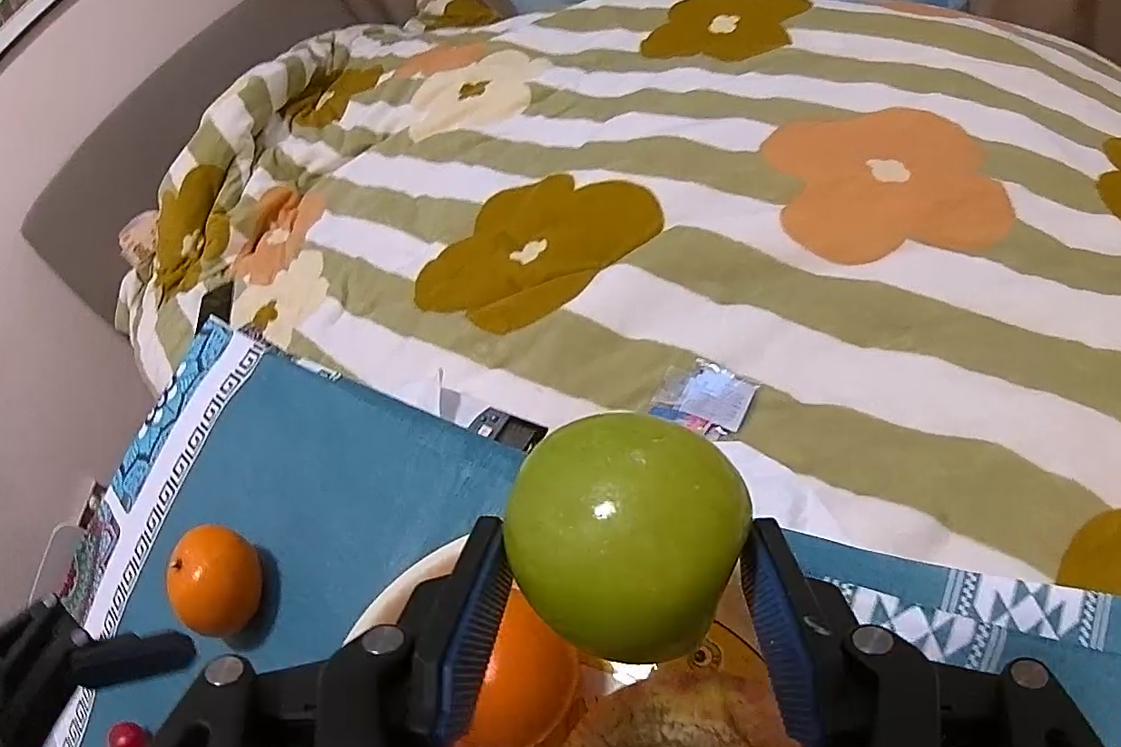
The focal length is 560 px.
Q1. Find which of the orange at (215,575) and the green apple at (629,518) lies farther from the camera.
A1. the orange

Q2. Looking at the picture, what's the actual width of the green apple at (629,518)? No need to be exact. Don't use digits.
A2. four centimetres

